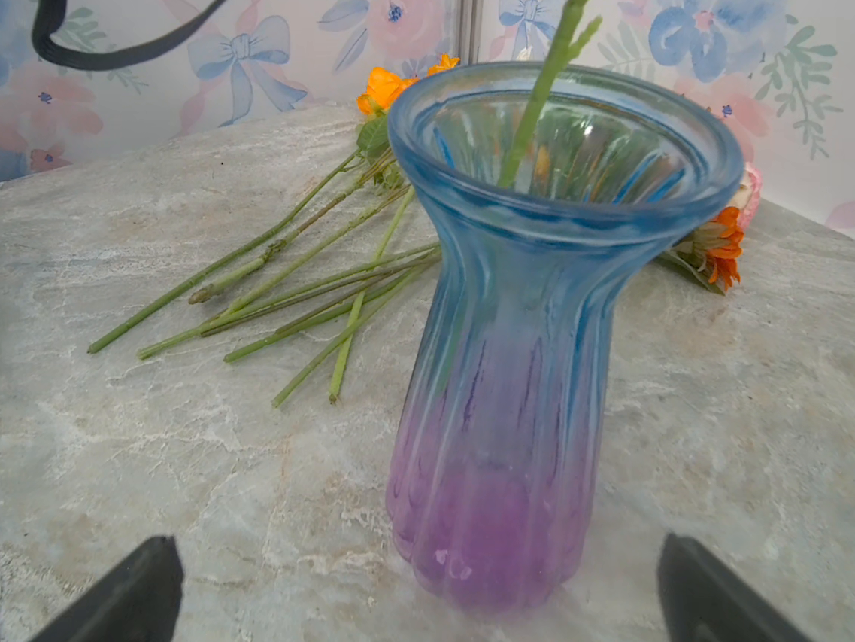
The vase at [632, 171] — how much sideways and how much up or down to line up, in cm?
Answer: Shift it 7.2 cm right and 4.1 cm up.
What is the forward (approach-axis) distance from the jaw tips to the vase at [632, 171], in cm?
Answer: It's 10.1 cm.
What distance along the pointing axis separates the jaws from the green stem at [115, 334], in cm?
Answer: 26.9 cm ahead.
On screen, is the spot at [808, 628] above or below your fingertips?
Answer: The spot at [808, 628] appears below the fingertips in the shot.
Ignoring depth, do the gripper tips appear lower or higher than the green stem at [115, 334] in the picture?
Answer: The gripper tips are lower in the picture.
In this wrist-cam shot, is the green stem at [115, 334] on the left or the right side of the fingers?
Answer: Should be left.
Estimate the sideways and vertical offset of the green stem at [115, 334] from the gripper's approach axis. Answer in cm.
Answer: It's 22.9 cm left and 12.5 cm down in the gripper's frame.
